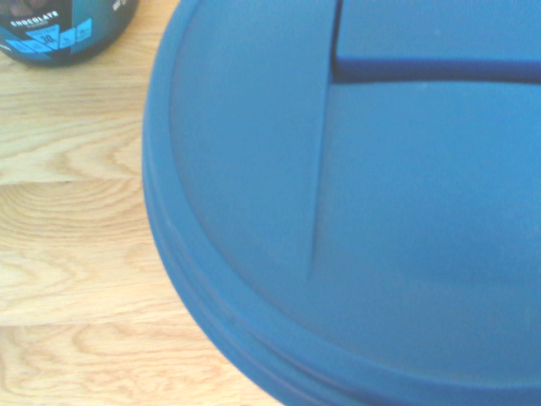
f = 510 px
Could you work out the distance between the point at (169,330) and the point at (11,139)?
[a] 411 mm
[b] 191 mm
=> [b]
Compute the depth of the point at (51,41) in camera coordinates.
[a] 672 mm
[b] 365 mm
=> [b]
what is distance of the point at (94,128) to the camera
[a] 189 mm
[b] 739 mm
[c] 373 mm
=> [c]
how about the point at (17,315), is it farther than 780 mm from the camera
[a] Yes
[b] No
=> [b]
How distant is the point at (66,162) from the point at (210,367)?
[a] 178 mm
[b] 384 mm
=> [a]
